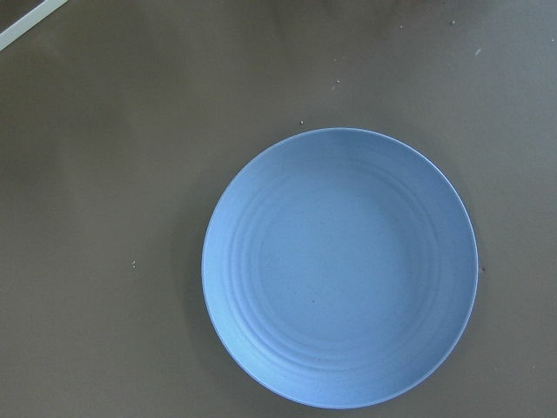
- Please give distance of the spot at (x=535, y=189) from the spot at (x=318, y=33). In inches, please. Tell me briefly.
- The spot at (x=318, y=33) lies at a distance from the spot at (x=535, y=189) of about 9 inches.
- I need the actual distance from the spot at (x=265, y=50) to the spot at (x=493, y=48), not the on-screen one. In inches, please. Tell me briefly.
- The estimated distance from the spot at (x=493, y=48) to the spot at (x=265, y=50) is 8 inches.
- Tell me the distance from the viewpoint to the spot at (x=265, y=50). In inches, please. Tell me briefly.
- From the lens, the spot at (x=265, y=50) is about 14 inches away.
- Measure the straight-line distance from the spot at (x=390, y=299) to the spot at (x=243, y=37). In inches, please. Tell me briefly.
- Measured in 3D, the distance from the spot at (x=390, y=299) to the spot at (x=243, y=37) is 10 inches.
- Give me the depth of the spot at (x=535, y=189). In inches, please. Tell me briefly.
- The spot at (x=535, y=189) is at a depth of 14 inches.
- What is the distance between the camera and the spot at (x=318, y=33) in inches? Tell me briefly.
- The range from the camera to the spot at (x=318, y=33) is 14 inches.
